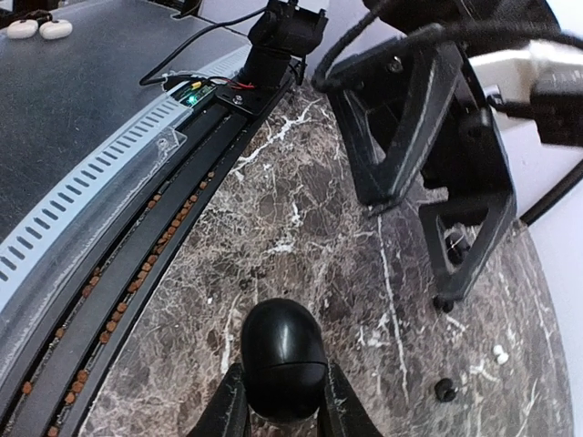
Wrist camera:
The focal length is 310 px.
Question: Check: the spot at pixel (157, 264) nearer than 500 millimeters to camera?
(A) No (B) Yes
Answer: (B) Yes

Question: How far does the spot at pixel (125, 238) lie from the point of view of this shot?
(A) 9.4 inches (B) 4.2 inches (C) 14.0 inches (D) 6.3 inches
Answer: (A) 9.4 inches

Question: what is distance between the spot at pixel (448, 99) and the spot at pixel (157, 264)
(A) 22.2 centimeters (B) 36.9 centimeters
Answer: (A) 22.2 centimeters

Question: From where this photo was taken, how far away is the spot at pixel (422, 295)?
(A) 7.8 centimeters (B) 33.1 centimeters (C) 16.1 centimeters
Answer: (B) 33.1 centimeters

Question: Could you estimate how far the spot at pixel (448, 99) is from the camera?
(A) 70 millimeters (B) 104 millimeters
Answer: (B) 104 millimeters

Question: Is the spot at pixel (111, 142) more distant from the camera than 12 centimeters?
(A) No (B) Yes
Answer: (B) Yes

